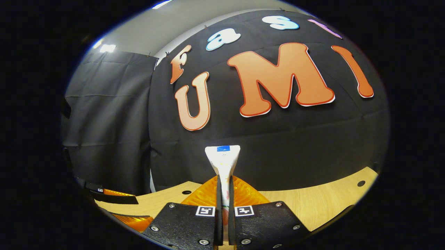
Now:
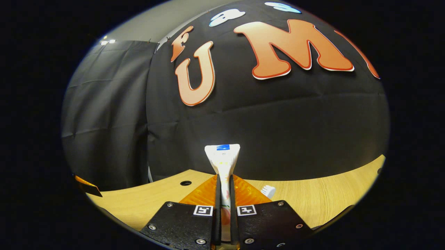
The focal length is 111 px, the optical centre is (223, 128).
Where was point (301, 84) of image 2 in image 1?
[279, 120]
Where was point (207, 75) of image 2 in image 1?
[203, 106]
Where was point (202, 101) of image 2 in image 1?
[200, 129]
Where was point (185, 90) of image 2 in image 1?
[184, 115]
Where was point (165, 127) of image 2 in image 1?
[166, 145]
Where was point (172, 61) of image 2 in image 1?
[172, 83]
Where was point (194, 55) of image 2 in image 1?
[192, 83]
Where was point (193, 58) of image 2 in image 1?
[191, 86]
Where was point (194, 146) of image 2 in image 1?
[192, 163]
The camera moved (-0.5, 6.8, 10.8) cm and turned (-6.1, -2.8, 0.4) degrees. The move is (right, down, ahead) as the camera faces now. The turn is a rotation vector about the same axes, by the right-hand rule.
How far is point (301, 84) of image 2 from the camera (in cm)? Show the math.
In image 1: (279, 120)
Lens distortion: too large to triangulate
Depth ≈ 21.5 cm
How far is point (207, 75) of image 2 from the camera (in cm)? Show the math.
In image 1: (203, 106)
Lens distortion: too large to triangulate
Depth ≈ 39.2 cm
